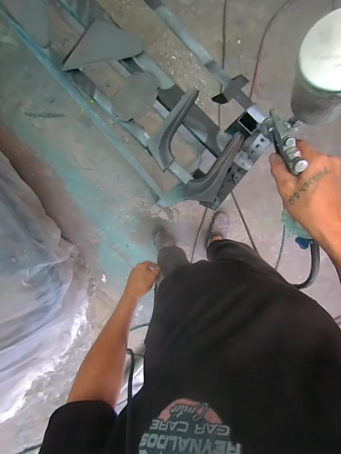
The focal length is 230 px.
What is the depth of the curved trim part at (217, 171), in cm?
58.0
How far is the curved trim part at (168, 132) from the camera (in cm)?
54.6
